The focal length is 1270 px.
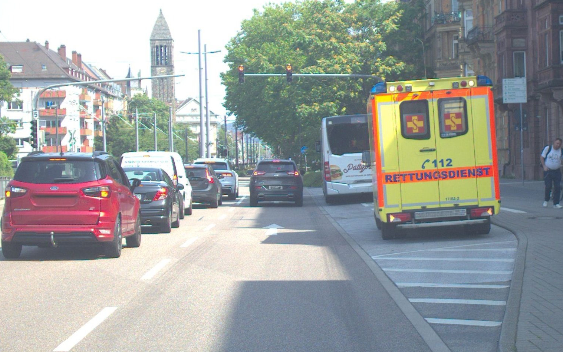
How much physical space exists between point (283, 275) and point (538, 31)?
50.6 meters

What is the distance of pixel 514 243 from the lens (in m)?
20.3

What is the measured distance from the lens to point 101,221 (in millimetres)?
18688

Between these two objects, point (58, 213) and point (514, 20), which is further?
point (514, 20)

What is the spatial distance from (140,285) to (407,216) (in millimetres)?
7552

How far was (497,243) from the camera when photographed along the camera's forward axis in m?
20.6

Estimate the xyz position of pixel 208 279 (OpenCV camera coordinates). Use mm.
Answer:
(-909, 1286, 15880)

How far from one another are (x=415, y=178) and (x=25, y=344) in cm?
1211

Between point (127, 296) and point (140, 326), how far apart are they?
256cm

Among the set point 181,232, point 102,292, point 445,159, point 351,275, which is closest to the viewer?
point 102,292

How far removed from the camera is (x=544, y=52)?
63816 millimetres

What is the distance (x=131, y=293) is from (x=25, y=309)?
1797mm

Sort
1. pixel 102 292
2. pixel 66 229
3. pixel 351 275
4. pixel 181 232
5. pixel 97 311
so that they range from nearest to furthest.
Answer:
pixel 97 311 < pixel 102 292 < pixel 351 275 < pixel 66 229 < pixel 181 232

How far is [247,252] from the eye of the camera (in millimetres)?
20475

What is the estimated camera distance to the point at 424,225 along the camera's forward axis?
21.6 meters

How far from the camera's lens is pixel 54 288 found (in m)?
14.8

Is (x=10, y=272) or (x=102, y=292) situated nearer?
(x=102, y=292)

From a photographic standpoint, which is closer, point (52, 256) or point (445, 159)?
point (52, 256)

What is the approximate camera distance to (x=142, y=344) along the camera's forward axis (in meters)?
10.6

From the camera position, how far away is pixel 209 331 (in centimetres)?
1131

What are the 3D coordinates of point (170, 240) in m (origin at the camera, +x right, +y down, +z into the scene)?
(-2.09, 1.20, 23.96)

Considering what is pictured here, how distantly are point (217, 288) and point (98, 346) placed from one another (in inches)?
178

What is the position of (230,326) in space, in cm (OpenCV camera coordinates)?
(-46, 135, 1146)
